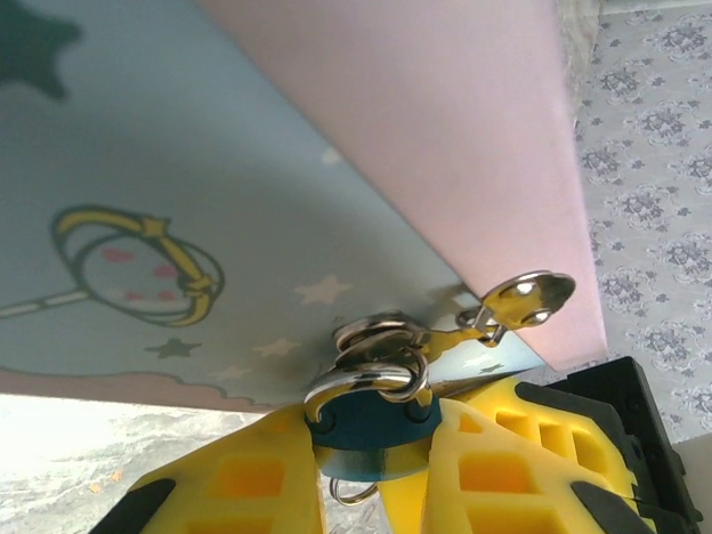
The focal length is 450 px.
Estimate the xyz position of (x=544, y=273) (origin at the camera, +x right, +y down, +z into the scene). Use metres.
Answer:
(0.026, 0.001, 0.060)

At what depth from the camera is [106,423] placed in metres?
0.15

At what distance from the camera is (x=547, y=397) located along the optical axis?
0.12m

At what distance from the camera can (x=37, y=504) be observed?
0.14m

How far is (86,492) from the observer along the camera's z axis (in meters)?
0.15

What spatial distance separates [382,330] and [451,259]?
18 millimetres

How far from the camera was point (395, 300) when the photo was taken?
62 mm

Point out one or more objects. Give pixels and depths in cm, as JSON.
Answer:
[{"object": "pastel-blue rectangular tin", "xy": [164, 163], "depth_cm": 3.7}]

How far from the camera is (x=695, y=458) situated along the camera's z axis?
137 mm

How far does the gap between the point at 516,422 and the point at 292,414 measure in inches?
2.45

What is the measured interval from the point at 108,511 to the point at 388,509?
0.07 meters

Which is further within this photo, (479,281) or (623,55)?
(623,55)

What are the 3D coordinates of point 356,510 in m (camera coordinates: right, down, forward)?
(0.000, 0.173, 0.316)

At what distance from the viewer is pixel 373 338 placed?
2.67 inches

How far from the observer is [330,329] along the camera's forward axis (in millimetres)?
66

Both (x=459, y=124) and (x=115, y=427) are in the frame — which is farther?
(x=115, y=427)

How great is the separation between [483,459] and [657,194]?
26.03 inches

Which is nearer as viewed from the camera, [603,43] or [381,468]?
[381,468]
